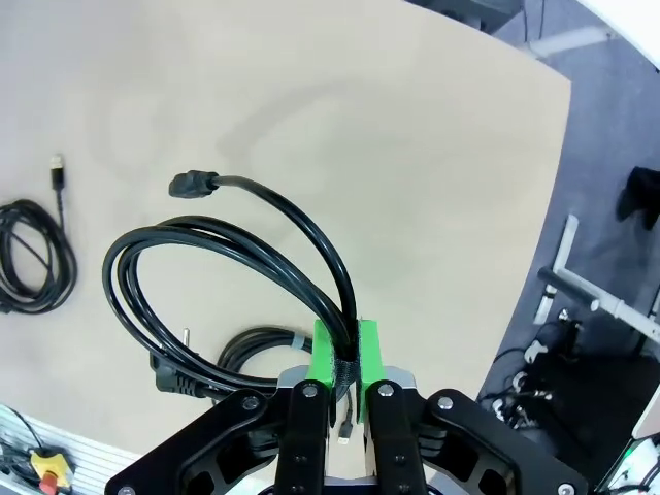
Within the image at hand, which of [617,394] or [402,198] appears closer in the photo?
[402,198]

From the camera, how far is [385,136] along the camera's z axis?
0.339 m

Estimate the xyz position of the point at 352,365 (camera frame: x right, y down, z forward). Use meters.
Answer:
(0.009, 0.046, 0.150)

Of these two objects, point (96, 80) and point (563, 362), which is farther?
point (563, 362)

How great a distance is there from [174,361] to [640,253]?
2.204 meters

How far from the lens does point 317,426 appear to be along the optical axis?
0.293ft

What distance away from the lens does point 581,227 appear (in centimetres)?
141.7

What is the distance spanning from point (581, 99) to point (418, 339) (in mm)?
1490

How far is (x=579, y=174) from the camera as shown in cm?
133.9

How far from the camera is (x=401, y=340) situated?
1.327 ft

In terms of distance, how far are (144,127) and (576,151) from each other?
161.6cm

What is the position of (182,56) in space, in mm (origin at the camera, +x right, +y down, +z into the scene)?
(-139, -187, 295)

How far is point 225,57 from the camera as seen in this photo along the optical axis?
0.301m

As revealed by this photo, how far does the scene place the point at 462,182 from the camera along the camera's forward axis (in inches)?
14.18

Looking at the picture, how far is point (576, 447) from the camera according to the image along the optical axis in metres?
1.063

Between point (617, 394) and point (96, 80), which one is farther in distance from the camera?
point (617, 394)

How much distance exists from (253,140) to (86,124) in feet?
0.580
